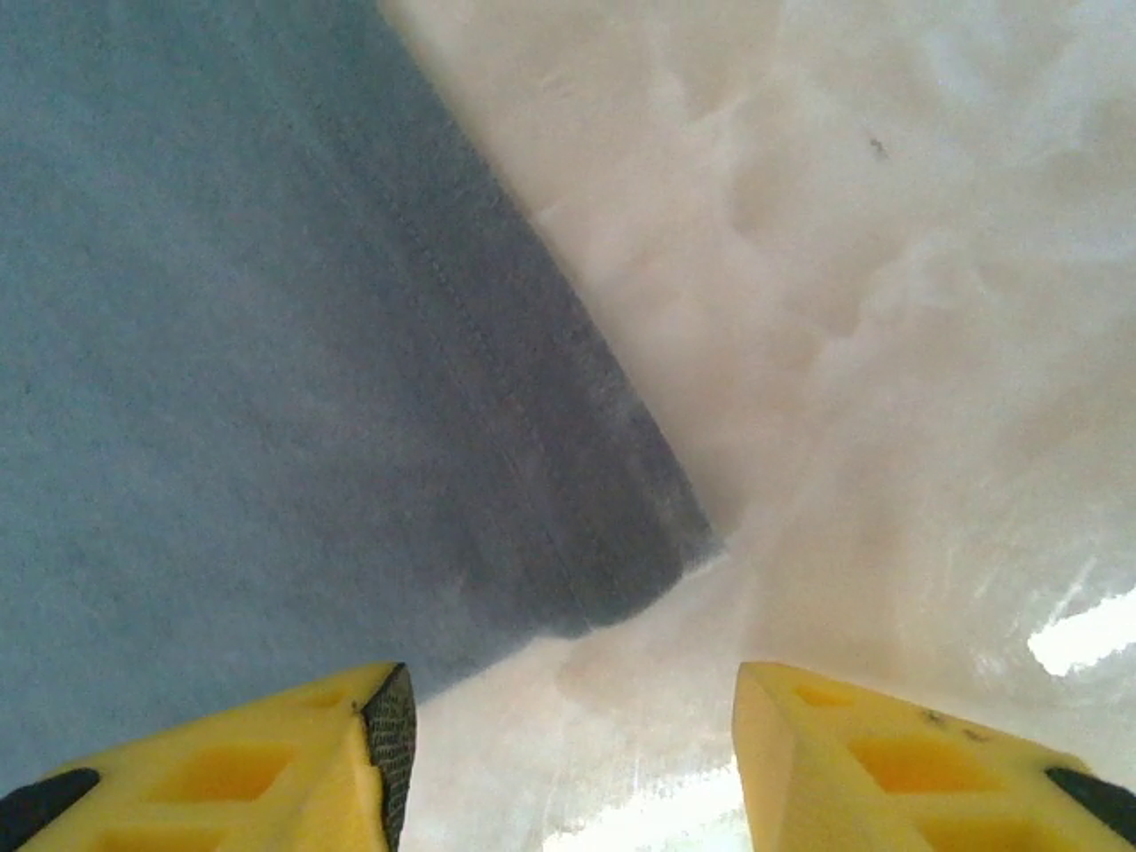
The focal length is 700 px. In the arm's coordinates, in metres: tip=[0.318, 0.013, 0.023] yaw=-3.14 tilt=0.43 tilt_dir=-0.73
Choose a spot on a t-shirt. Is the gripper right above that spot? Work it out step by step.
T-shirt: at (231, 355)
Spot straight below the gripper: (605, 644)
Offset right in the picture ≈ -0.066 m
Offset up in the picture ≈ 0.043 m
Picture right, in the arm's axes = (cos(yaw), sin(yaw)) = (cos(-3.14), sin(-3.14)) = (-1.000, -0.002)
Picture up, in the arm's axes = (-sin(yaw), cos(yaw)) = (0.002, -1.000)
Move = offset right × picture right + offset up × picture up = -0.066 × (-1.000, -0.002) + 0.043 × (0.002, -1.000) = (0.066, -0.043) m
New position = tip + move = (0.318, 0.013) + (0.066, -0.043) = (0.384, -0.030) m
Length of the move = √(0.066² + (-0.043)²) = 0.079 m
Lined up (within 0.02 m)? 0.079 ≥ 0.02, so no
